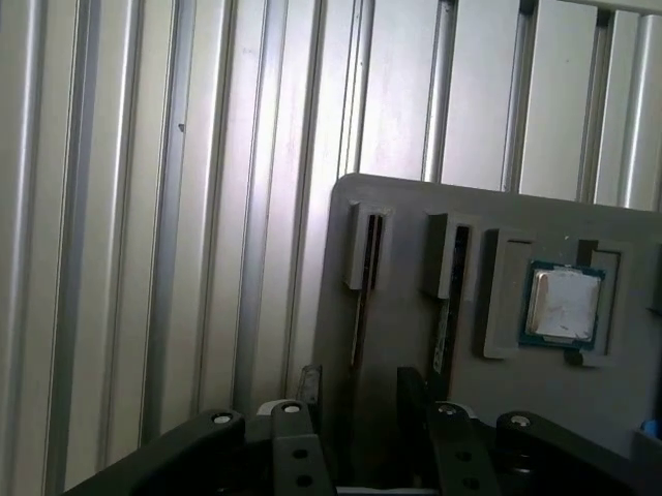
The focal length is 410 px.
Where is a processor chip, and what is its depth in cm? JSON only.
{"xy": [562, 295], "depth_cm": 17.6}
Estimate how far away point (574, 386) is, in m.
0.192
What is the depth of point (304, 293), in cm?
18.5
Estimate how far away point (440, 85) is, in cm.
18.9
